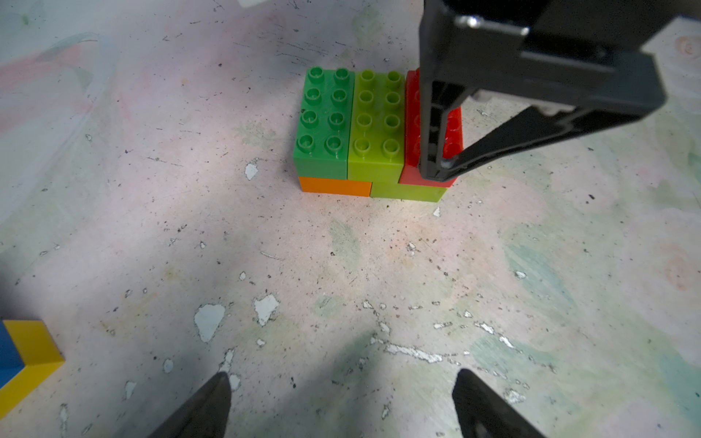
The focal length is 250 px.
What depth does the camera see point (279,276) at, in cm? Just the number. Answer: 15.5
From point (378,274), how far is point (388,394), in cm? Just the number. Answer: 6.1
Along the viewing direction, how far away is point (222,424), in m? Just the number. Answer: 0.085
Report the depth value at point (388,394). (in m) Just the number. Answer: 0.135
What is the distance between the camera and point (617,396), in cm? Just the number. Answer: 13.3
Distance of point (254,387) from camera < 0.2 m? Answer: Yes
